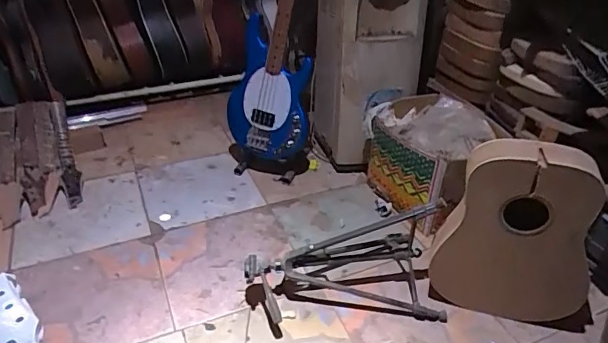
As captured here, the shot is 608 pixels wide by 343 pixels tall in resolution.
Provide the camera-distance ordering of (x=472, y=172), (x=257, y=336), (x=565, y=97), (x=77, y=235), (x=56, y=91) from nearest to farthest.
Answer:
1. (x=472, y=172)
2. (x=257, y=336)
3. (x=565, y=97)
4. (x=77, y=235)
5. (x=56, y=91)

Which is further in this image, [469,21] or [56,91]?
[56,91]

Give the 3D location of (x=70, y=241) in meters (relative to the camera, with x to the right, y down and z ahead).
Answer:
(-0.747, 0.225, 1.514)

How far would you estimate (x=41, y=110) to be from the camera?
2019mm

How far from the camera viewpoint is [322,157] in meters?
1.88

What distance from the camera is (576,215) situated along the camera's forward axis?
1.04 m

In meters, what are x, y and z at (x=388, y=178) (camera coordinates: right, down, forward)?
(0.291, 0.026, 1.591)

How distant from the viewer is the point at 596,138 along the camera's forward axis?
1266 millimetres

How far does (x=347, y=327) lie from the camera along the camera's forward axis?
4.093 ft

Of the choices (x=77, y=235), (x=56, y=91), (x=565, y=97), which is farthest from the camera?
(x=56, y=91)

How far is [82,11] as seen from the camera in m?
2.21

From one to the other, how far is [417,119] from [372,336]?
748 mm

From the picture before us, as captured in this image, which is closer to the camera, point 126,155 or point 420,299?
point 420,299

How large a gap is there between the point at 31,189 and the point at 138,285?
1.936 feet

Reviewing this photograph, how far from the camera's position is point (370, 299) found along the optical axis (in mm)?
1288

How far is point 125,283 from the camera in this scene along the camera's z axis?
1.36m

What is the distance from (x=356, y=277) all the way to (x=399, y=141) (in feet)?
1.52

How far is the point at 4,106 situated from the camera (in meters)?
2.07

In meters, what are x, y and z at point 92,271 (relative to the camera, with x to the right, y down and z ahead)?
(-0.623, 0.295, 1.395)

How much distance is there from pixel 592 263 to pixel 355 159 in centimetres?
82.9

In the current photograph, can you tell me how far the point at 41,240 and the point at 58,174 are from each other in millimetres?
281

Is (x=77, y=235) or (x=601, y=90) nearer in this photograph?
(x=601, y=90)

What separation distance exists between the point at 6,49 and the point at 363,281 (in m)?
1.81
